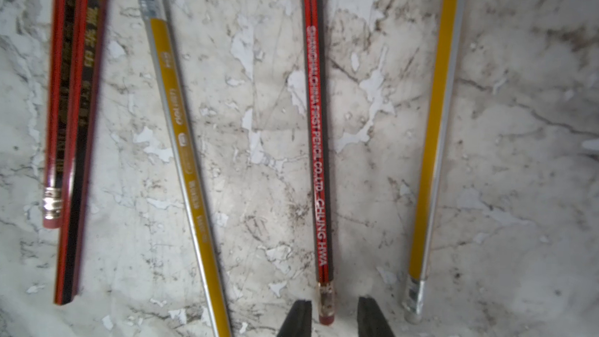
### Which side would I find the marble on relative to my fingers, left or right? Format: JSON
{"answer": "right"}

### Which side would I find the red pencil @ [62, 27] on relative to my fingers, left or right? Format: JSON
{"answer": "left"}

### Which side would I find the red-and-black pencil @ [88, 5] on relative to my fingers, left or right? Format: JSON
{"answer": "left"}

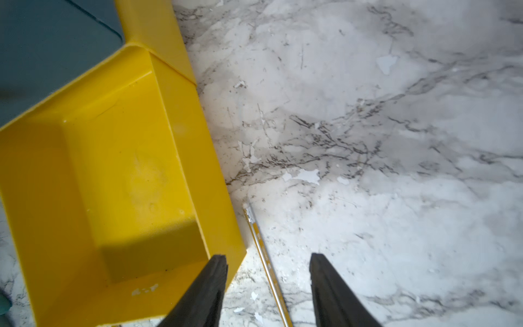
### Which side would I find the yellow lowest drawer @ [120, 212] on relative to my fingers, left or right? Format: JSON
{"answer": "left"}

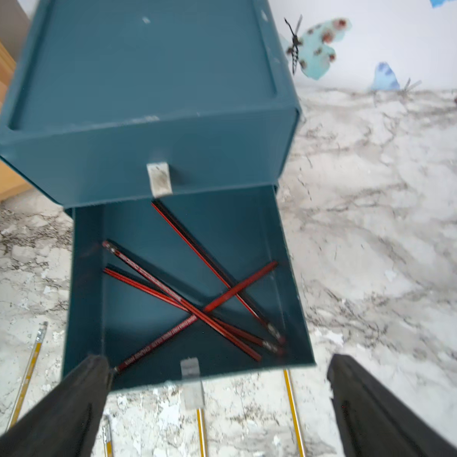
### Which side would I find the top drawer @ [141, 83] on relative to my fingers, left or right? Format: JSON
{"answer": "left"}

